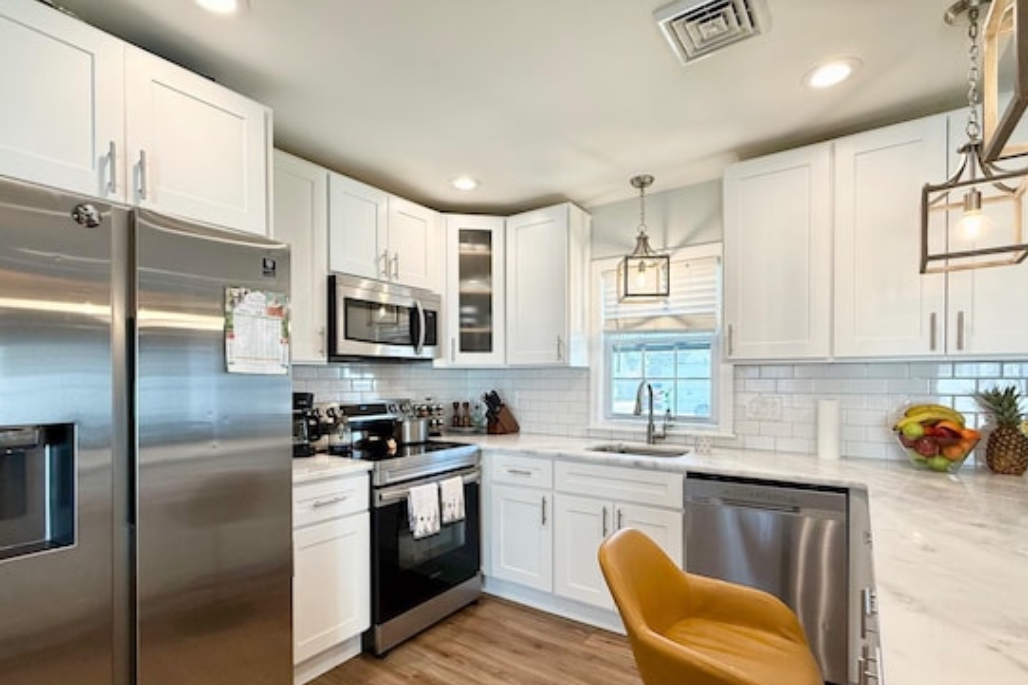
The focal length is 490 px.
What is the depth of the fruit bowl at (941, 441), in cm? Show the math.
Opposite edges: (893, 434), (980, 434)
True size ≈ 36.9 cm
Apparent size = 980 - 893 = 87 px
Distance from the camera = focal length · true size / apparent size = 490 · 36.9 / 87 = 207.8 cm
